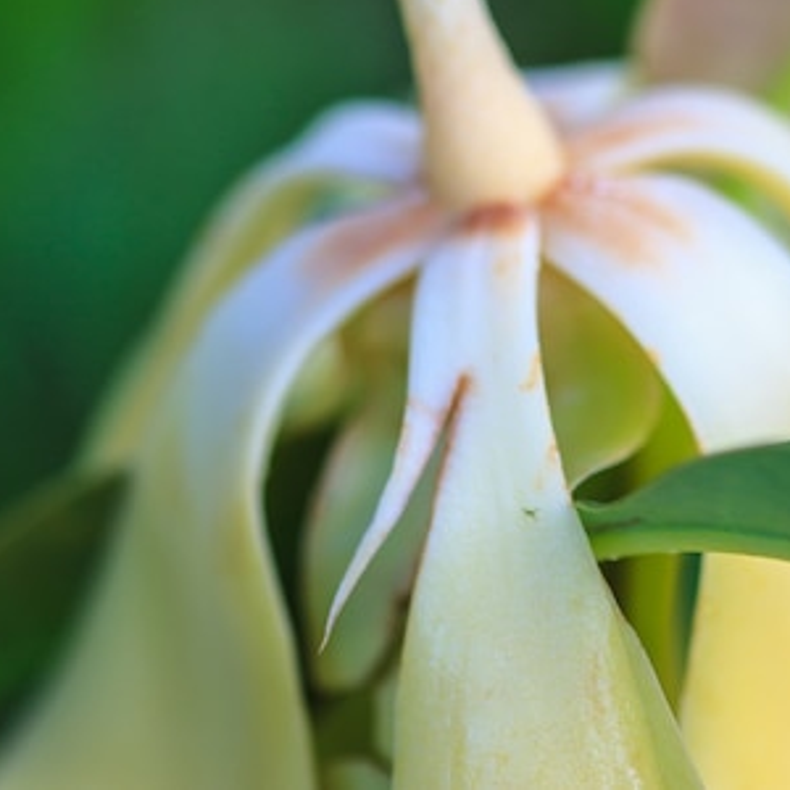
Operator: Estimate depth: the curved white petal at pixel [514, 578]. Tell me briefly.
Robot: Estimated at 0.277 metres.
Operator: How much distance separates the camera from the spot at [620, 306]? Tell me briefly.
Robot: It's roughly 0.299 metres from the lens.
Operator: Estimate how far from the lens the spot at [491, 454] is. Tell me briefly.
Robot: Depth: 0.284 metres.
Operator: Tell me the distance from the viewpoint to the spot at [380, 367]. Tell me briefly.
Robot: About 0.318 metres from the camera.
